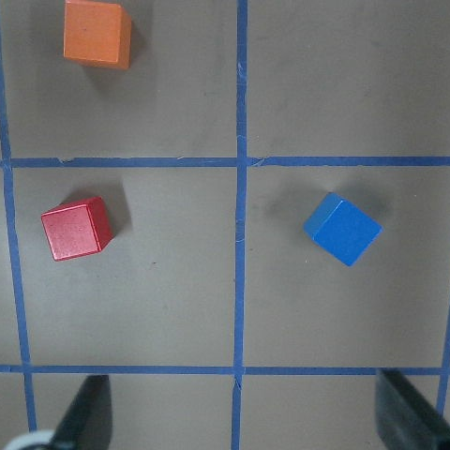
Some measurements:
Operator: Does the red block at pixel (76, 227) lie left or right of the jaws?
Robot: In the photo, the red block at pixel (76, 227) is found to the left of the gripper.
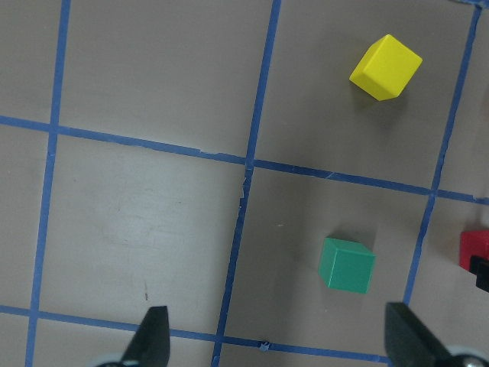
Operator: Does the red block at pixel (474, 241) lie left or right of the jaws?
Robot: In the photo, the red block at pixel (474, 241) is found to the right of the gripper.
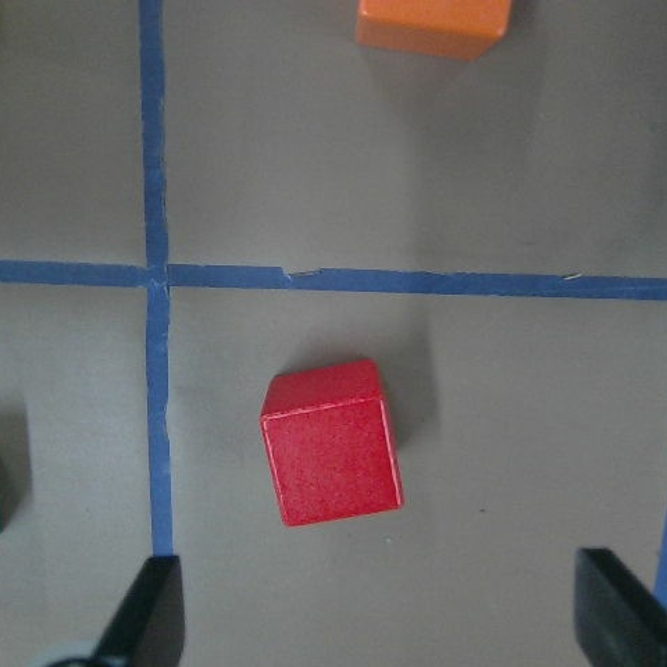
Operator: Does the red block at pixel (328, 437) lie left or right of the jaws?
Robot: In the photo, the red block at pixel (328, 437) is found to the left of the gripper.
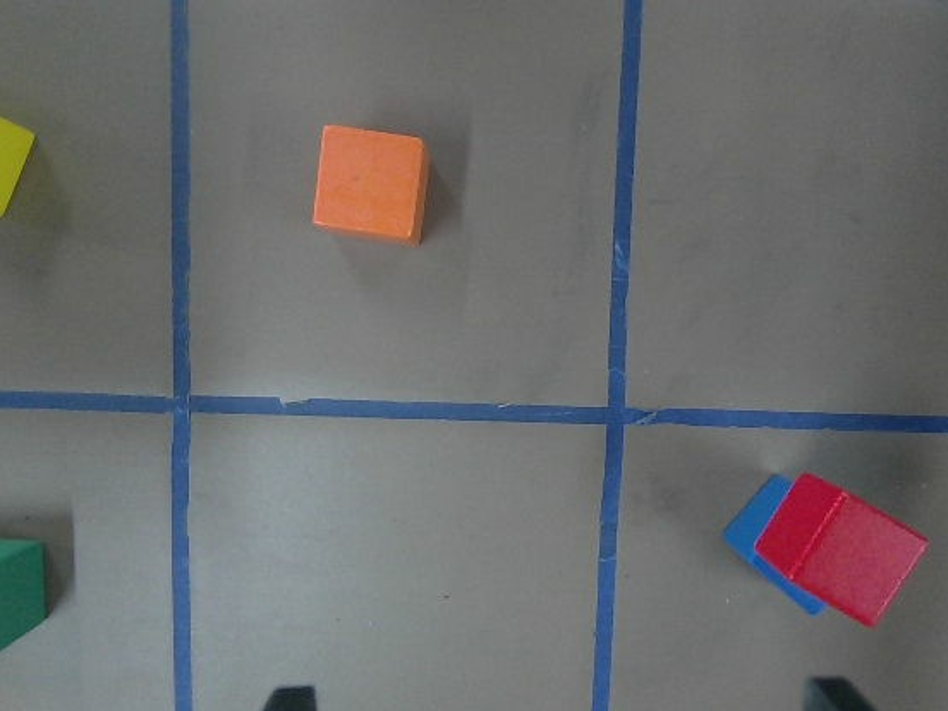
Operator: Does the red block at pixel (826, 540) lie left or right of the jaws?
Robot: In the photo, the red block at pixel (826, 540) is found to the right of the gripper.
